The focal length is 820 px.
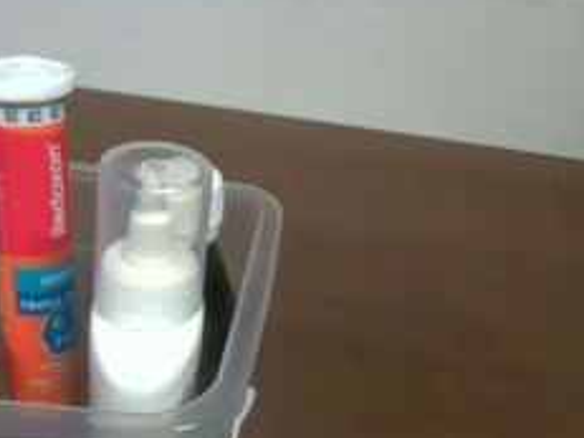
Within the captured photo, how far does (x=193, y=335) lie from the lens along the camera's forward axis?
0.24 meters

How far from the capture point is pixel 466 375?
38.2 cm

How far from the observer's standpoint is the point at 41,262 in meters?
0.30

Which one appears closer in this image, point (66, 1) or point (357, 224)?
point (357, 224)

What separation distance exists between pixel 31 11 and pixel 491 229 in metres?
0.37

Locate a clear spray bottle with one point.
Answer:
(150,307)

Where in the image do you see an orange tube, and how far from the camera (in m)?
(26,259), 0.302 m

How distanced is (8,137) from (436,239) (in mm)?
278

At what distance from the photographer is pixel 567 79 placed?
0.58 metres

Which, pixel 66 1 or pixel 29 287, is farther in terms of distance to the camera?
pixel 66 1

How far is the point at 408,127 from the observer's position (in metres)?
0.62

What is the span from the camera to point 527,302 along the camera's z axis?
43.8 cm

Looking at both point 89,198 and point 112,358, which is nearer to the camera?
point 112,358

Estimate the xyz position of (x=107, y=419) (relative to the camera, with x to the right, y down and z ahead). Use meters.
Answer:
(-0.045, 0.049, 0.208)

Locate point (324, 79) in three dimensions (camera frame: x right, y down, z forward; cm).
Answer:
(2.6, -10.3, 61.3)

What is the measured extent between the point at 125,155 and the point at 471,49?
0.40 meters

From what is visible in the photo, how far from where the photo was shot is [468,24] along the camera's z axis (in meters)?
0.57

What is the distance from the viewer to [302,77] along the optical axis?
0.61 meters

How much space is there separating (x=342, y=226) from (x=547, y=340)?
14.3cm
